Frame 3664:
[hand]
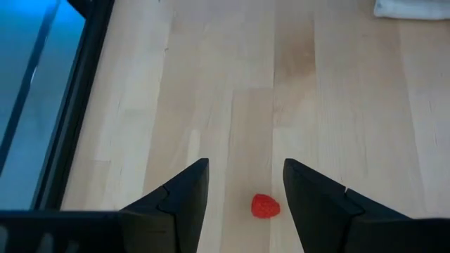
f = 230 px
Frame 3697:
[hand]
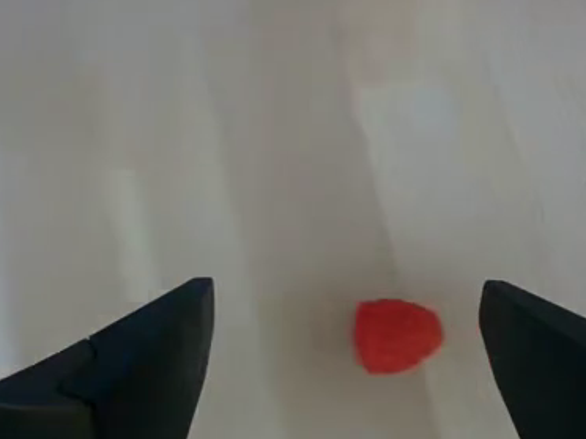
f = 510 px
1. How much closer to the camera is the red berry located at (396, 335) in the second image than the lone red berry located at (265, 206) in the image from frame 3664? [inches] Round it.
2
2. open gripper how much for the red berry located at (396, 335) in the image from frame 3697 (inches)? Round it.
1
